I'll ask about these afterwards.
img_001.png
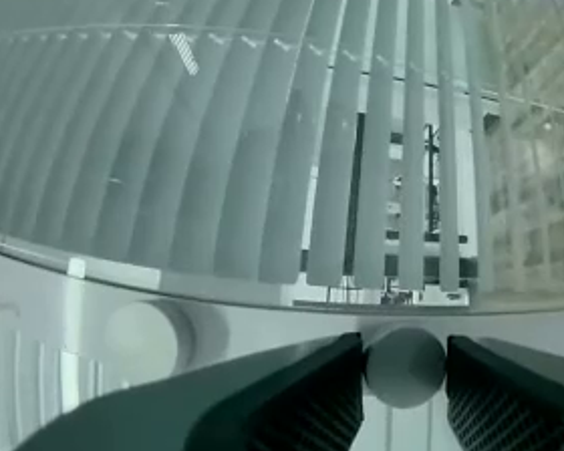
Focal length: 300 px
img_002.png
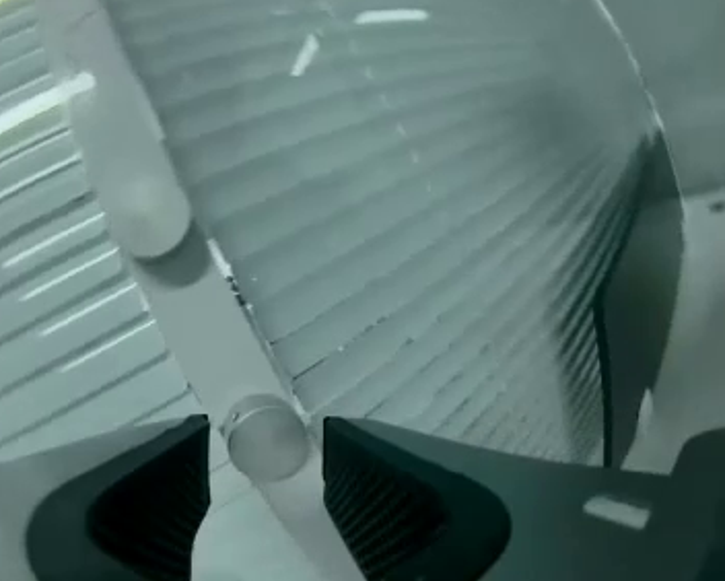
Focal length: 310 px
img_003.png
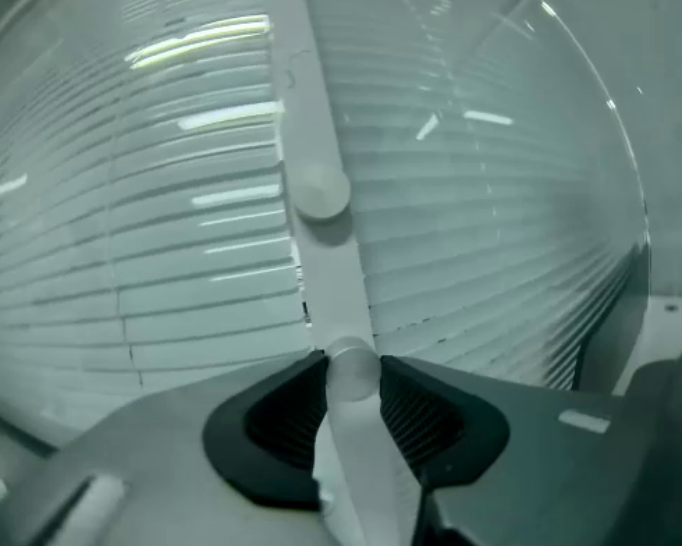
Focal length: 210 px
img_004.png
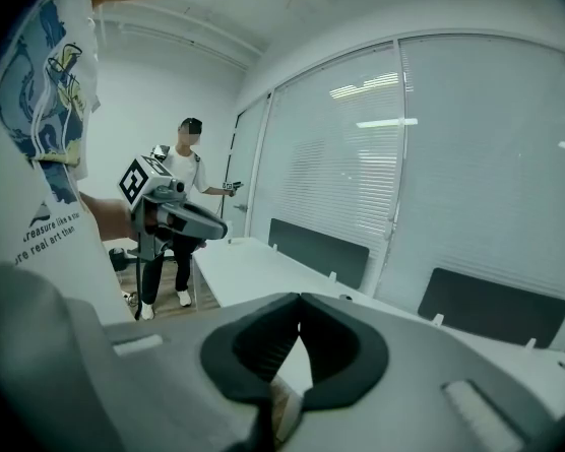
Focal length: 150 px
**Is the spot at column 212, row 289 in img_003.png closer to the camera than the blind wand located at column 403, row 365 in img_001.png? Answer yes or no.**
No

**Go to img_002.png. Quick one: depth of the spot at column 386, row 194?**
About 19.0 cm

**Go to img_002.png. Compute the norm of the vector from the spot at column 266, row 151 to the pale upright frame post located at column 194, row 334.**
About 10.6 cm

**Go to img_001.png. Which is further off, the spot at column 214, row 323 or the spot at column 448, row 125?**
The spot at column 448, row 125

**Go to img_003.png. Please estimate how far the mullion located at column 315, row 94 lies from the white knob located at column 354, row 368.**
About 16.2 cm

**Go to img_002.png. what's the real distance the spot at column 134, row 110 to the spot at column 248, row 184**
About 6.7 cm

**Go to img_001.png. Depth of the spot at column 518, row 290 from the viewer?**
About 11.0 cm

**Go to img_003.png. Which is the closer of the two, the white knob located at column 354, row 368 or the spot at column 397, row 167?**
The white knob located at column 354, row 368

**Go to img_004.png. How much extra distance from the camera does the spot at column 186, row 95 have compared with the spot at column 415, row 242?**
About 108.5 cm

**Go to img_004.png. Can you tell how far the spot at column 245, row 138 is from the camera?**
About 181.7 cm

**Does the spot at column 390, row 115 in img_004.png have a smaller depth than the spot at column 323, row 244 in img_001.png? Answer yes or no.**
No

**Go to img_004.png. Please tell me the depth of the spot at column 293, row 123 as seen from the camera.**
About 113.6 cm

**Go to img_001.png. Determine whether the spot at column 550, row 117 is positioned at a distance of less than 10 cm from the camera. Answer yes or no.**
No

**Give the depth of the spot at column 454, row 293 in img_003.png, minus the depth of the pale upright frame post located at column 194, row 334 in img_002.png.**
5.7 cm

